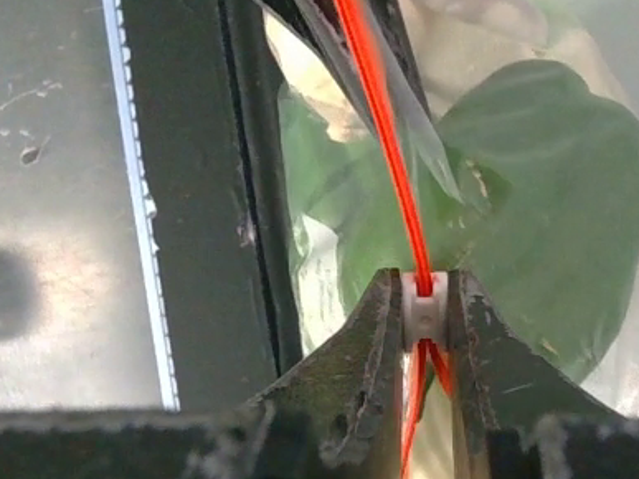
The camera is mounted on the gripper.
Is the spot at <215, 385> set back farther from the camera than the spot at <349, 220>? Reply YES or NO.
YES.
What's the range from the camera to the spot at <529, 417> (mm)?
74 mm.
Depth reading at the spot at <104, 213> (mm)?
422 mm.
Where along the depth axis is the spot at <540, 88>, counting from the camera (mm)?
177 mm.
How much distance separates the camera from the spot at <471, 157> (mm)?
166 mm.
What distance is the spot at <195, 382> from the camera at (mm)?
406 mm.
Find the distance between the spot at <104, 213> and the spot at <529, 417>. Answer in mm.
377 mm.
